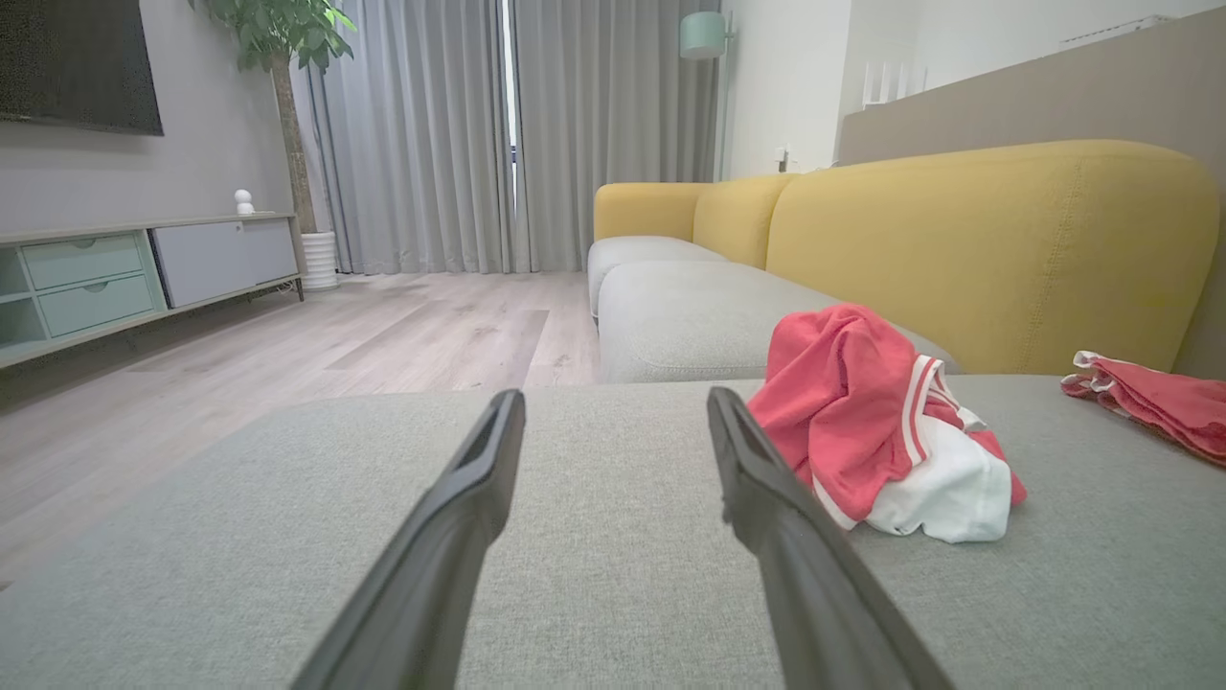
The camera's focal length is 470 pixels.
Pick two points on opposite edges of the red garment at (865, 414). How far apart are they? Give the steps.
Physical span ~ 14.6 cm
Edge pixels: (793, 313), (908, 473)
Span in the image = sqrt((908 - 793)**2 + (473 - 313)**2) = 197 px
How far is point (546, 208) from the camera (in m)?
3.692
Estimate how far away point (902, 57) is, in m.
1.716
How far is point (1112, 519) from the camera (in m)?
0.289
